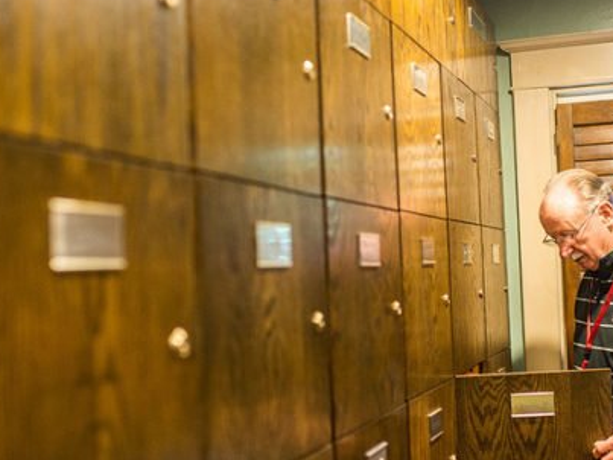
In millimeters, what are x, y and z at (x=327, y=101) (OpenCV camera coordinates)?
(48, -285, 1756)

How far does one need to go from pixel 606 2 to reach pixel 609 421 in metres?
2.25

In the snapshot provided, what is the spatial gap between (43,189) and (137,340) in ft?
0.84

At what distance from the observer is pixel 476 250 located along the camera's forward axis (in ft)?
10.2

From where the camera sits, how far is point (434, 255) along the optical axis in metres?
2.50

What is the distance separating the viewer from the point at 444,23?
2856 millimetres

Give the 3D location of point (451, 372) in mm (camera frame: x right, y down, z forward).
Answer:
(480, 473, 2572)

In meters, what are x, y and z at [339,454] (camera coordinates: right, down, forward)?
(0.07, 0.50, 1.72)

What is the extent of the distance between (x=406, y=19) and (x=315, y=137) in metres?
0.89

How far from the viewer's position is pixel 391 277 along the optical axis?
2.11 metres

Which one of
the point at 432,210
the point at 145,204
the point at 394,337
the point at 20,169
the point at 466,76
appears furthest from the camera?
the point at 466,76

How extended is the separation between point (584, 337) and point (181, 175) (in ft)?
5.97

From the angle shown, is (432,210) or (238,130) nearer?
(238,130)

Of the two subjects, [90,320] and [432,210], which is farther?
[432,210]

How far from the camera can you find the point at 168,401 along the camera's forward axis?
3.70ft

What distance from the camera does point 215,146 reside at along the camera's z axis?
1.29 m

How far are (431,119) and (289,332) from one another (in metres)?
1.26

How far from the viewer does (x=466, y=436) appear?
2487mm

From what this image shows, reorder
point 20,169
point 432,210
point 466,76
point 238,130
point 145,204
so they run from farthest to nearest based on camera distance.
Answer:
1. point 466,76
2. point 432,210
3. point 238,130
4. point 145,204
5. point 20,169

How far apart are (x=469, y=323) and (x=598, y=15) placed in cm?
179

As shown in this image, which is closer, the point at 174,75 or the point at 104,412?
the point at 104,412

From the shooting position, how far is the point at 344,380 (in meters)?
1.76

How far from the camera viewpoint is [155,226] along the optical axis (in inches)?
44.2
